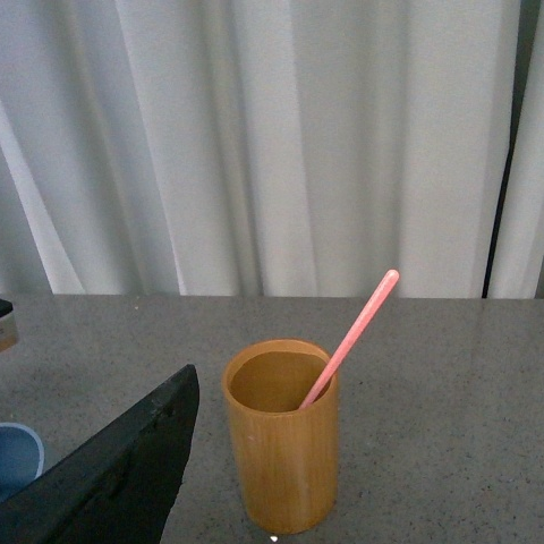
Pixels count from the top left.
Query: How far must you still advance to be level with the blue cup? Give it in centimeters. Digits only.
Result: 14.2
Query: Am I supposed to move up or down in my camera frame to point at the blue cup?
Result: down
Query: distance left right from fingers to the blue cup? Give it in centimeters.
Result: 24.7 to the left
